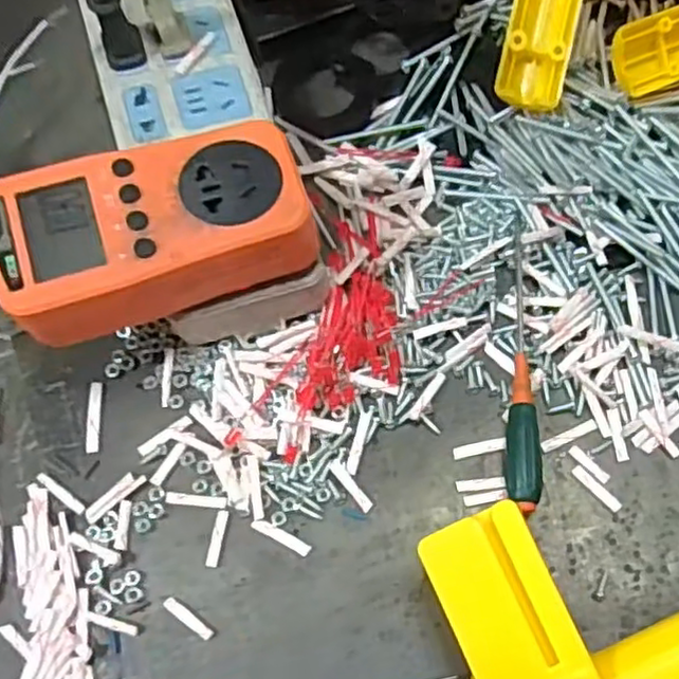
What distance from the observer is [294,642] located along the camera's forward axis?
30.1cm

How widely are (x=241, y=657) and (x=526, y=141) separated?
0.957 feet

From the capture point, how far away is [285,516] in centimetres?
32.6

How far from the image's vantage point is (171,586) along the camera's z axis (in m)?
0.324

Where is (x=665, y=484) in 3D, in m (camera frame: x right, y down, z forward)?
(0.154, 0.068, 0.304)

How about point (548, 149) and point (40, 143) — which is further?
point (40, 143)

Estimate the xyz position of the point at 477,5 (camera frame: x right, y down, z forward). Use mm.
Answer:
(80, -181, 421)

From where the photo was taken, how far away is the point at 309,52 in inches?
17.20

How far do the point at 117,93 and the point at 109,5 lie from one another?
1.46 inches

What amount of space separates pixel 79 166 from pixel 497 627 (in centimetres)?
25.6

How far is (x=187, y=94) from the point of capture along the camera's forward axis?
15.66 inches

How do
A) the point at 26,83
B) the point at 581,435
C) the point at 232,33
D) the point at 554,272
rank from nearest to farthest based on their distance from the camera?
the point at 581,435 < the point at 554,272 < the point at 232,33 < the point at 26,83

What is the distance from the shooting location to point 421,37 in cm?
43.7

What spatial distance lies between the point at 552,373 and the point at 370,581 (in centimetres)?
13.3

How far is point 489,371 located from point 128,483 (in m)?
0.180

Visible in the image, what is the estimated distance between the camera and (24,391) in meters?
0.381

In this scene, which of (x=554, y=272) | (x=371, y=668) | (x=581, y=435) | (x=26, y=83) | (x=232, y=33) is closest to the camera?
(x=371, y=668)

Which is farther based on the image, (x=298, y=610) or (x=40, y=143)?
(x=40, y=143)

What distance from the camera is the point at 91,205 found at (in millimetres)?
325

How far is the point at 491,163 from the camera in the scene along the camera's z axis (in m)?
0.385

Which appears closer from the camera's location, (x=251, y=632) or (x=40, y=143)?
(x=251, y=632)

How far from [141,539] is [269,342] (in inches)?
4.34

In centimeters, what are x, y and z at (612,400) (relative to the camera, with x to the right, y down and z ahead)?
(13.2, 2.9, 32.2)
